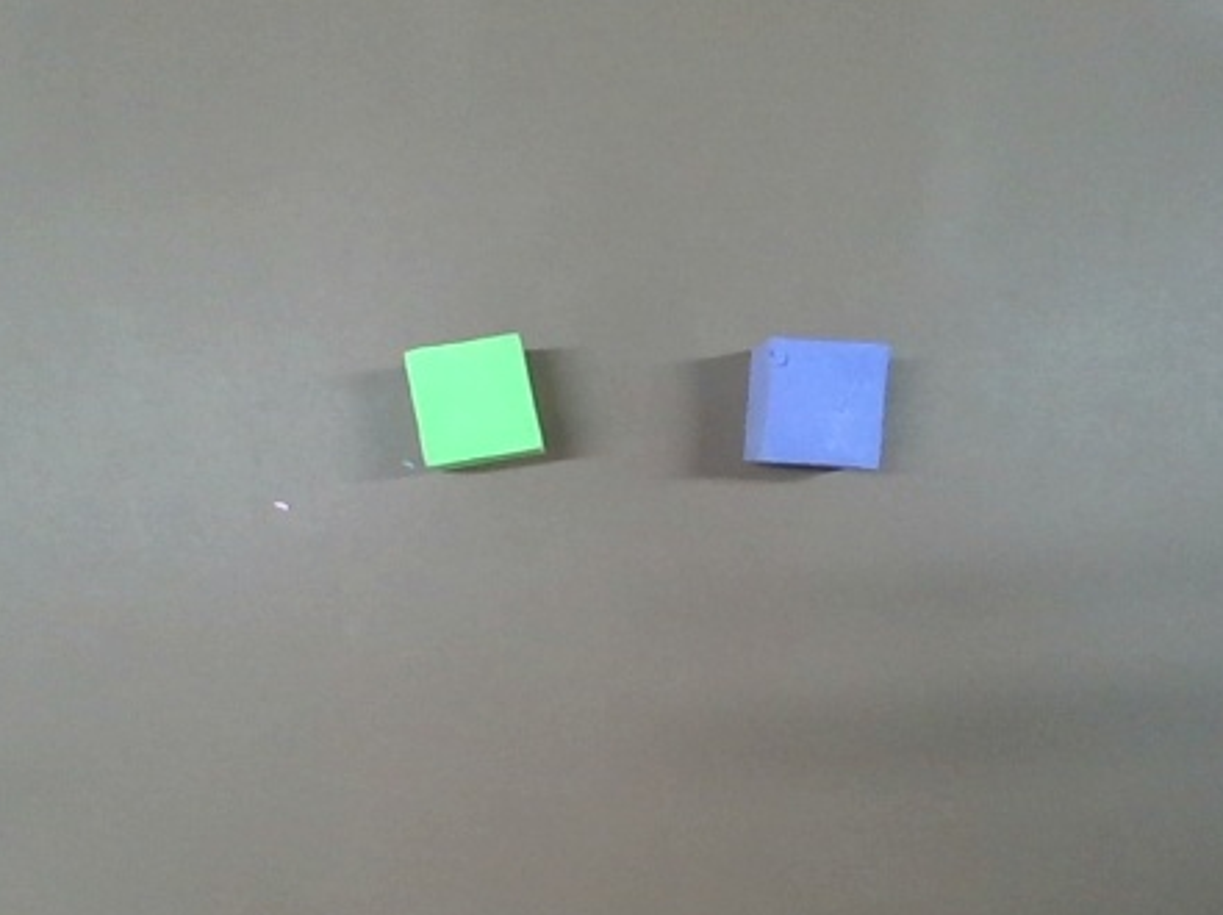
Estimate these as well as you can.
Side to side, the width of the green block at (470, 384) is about 2.3 inches.
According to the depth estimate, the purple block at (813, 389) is 21.2 inches from the camera.
